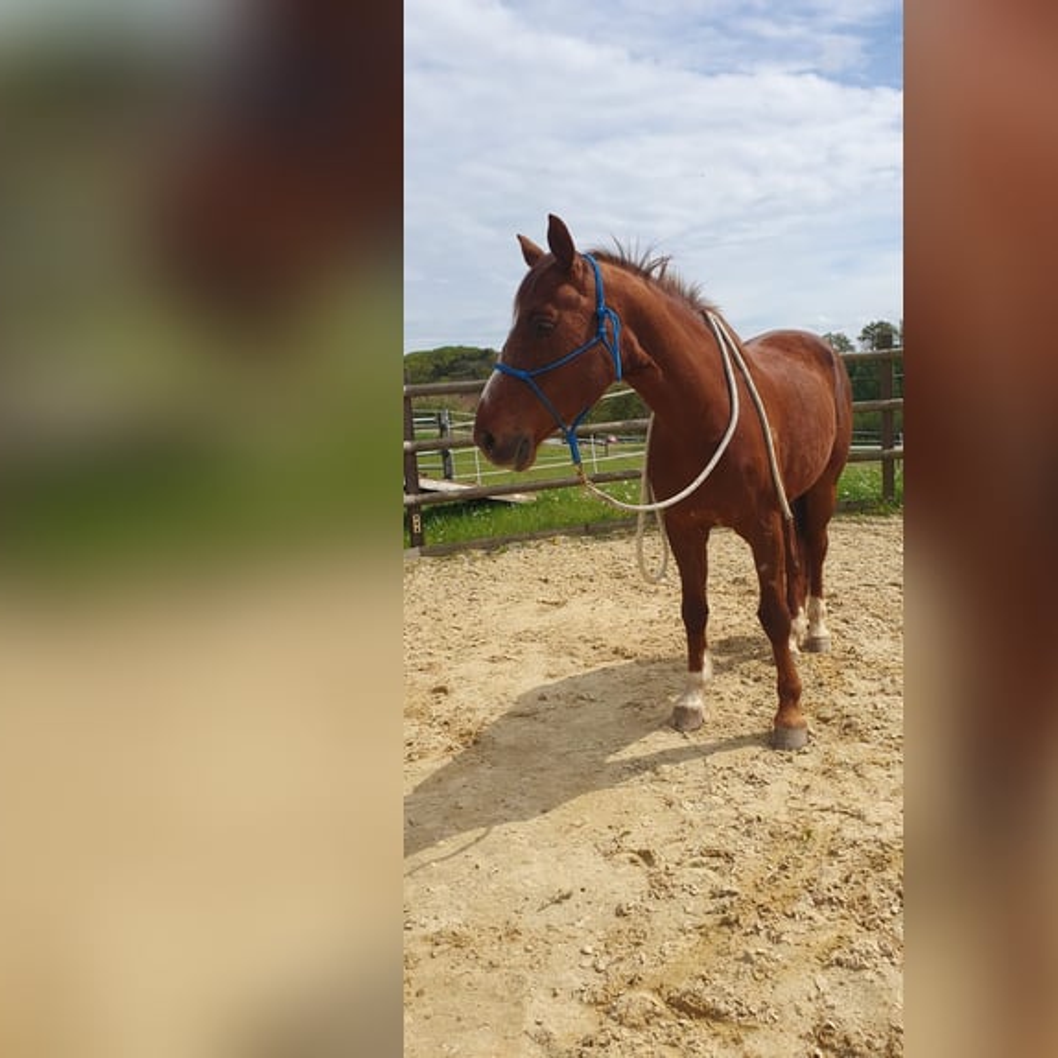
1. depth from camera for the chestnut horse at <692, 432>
320.4 centimetres or so.
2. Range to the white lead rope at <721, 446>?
Somewhere near 310.7 centimetres.
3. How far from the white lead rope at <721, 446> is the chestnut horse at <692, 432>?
The distance is about 14.6 centimetres.
